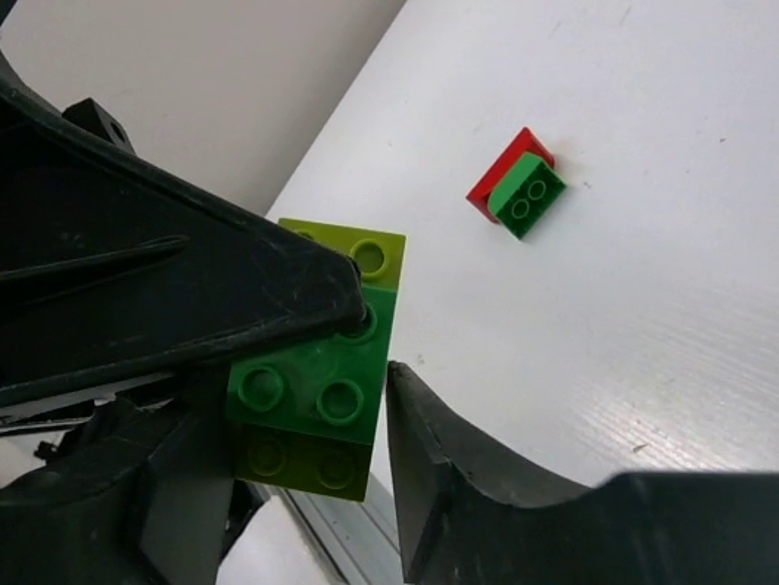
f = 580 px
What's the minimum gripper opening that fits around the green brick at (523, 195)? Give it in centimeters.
4.7
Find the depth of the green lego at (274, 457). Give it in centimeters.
12.5
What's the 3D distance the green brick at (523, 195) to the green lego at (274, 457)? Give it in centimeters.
31.3
